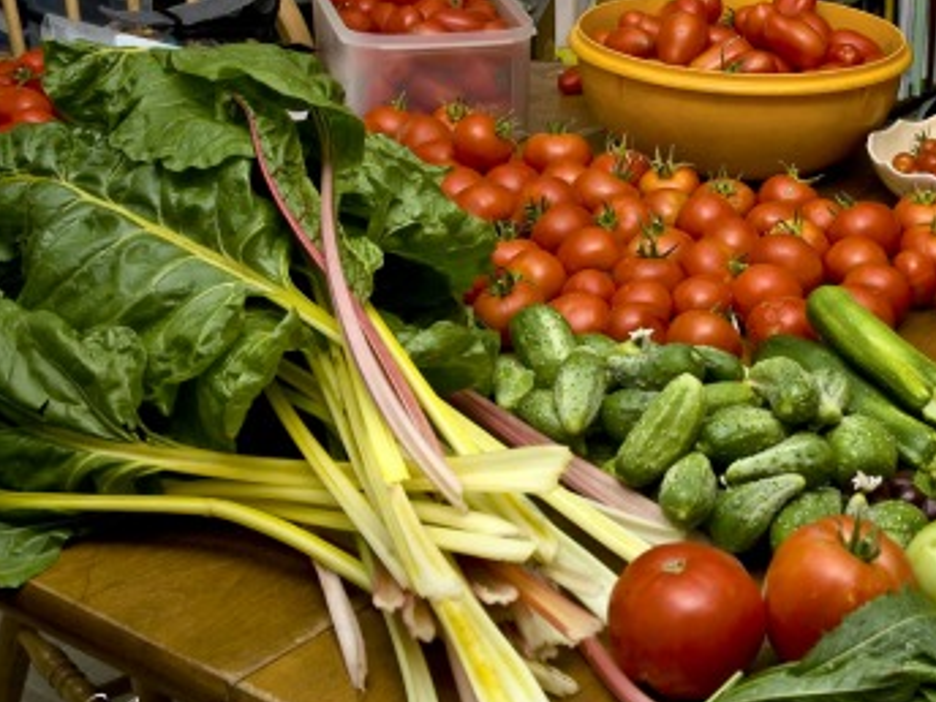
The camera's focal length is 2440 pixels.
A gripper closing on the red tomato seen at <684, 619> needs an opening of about 0.3 feet.
